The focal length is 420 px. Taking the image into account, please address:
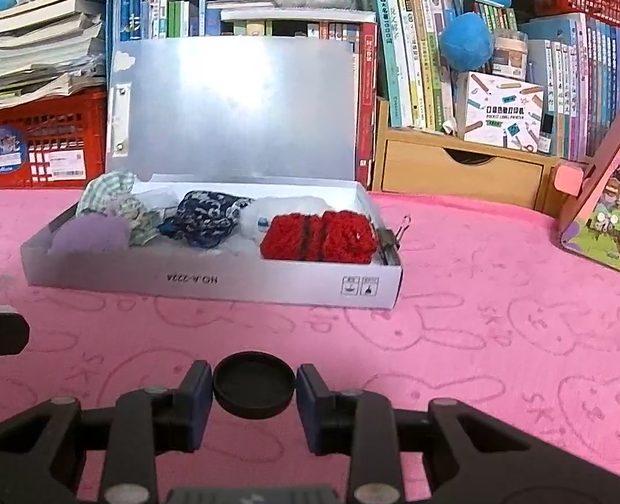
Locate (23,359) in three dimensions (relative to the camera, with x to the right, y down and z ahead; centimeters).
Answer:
(-18.1, 6.8, 22.2)

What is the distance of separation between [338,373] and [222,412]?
7.5 centimetres

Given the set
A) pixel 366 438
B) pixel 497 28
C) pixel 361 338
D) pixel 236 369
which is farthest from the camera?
pixel 497 28

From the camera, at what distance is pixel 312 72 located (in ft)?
1.728

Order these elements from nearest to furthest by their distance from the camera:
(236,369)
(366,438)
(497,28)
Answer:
1. (366,438)
2. (236,369)
3. (497,28)

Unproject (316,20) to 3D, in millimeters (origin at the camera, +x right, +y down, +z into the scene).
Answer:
(17, -308, 512)

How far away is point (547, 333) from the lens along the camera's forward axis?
306 millimetres

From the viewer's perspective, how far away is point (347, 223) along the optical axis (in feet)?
1.141

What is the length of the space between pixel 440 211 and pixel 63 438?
21.12 inches

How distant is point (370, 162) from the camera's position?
0.560 m

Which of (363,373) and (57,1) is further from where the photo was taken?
(57,1)

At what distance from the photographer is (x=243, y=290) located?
30.6 cm

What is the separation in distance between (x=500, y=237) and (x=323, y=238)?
262 millimetres

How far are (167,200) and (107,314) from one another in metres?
0.171

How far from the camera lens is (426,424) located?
0.086 metres

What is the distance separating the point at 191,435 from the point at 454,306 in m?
0.285

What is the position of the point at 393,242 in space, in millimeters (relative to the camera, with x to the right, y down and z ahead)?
(68, -8, 344)

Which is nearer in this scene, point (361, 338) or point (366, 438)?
point (366, 438)

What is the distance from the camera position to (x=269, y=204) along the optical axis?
1.334 ft

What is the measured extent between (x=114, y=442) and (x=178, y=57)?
1.771 feet

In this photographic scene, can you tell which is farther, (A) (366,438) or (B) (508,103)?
(B) (508,103)

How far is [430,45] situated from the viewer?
55.3 centimetres

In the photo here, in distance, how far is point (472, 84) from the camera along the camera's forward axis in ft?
1.697
